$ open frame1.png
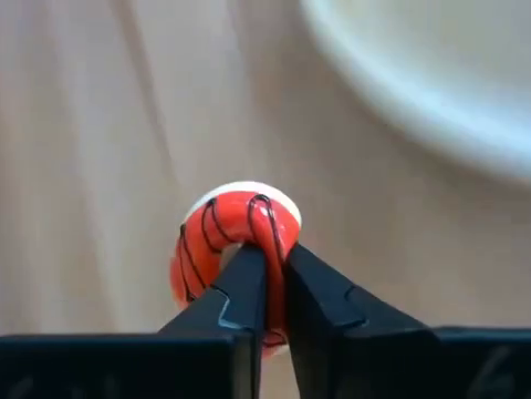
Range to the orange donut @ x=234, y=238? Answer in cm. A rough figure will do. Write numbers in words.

ten centimetres

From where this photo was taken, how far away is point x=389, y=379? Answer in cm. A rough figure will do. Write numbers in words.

four centimetres

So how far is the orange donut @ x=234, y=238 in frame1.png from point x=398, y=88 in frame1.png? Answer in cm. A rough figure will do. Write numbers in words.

six centimetres

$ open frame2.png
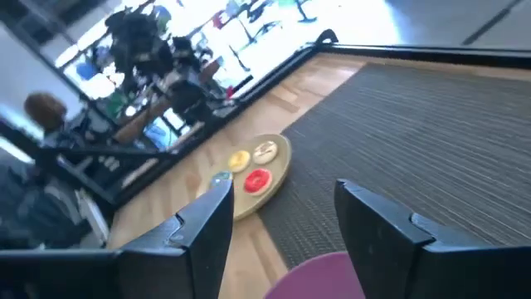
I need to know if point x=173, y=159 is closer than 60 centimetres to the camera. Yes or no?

no

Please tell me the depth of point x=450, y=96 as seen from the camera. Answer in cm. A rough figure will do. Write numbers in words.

thirty-six centimetres

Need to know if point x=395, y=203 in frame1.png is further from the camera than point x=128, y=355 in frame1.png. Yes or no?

yes

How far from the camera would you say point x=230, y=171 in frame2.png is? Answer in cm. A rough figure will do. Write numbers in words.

fifty-two centimetres

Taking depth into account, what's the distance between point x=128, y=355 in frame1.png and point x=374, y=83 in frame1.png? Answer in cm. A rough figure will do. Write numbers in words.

nine centimetres

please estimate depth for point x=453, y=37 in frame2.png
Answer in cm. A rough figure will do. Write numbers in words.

two hundred thirteen centimetres

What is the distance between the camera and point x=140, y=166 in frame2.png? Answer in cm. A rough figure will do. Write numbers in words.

eighty-two centimetres

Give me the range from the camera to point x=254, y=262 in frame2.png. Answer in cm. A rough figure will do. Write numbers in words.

thirty-five centimetres

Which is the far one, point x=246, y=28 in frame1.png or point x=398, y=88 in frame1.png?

point x=246, y=28 in frame1.png

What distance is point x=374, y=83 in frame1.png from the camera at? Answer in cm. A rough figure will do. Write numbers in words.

ten centimetres

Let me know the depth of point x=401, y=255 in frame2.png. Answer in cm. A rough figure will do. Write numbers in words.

six centimetres

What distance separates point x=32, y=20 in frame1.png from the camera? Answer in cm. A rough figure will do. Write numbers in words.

eighteen centimetres

